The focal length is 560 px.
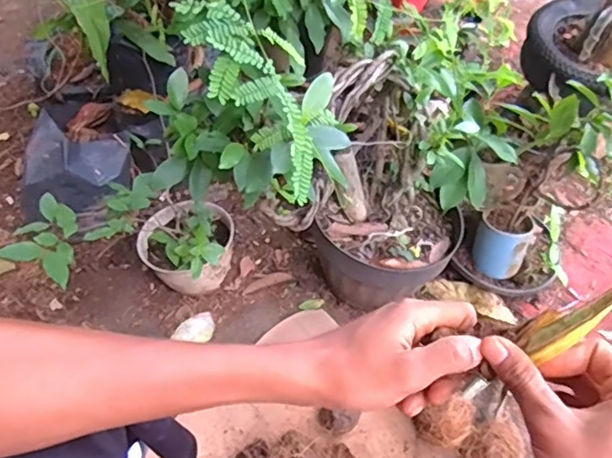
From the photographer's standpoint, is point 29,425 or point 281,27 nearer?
point 29,425

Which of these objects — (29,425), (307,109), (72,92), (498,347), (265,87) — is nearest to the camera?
(29,425)

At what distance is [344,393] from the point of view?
0.333m

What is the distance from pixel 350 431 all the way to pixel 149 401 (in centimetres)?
54.5

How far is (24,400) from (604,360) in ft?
1.046

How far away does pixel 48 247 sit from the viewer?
0.682m

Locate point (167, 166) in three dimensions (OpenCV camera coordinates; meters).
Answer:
(-0.146, -0.066, 0.588)

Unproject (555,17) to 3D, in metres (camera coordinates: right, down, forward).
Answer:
(0.495, -0.420, 1.105)

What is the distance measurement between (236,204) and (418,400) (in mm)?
737

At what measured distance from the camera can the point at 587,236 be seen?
1098mm

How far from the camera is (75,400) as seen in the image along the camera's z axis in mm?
295

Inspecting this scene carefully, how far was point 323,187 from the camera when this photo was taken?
0.756 meters

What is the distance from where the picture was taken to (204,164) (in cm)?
59.6

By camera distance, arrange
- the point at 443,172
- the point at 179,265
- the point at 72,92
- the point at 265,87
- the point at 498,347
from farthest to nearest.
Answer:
1. the point at 72,92
2. the point at 443,172
3. the point at 179,265
4. the point at 265,87
5. the point at 498,347

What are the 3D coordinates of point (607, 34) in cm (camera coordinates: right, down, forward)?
(53.6, -34.6, 99.2)

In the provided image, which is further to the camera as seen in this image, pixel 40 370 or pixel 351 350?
pixel 351 350

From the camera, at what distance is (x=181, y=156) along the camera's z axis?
587 mm

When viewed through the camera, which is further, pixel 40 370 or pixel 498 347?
pixel 498 347

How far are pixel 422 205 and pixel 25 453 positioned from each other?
698mm

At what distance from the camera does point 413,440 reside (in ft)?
2.613

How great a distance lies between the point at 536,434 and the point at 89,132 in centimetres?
93.1

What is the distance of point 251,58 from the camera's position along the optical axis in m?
0.437

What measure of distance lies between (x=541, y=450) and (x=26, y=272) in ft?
2.865
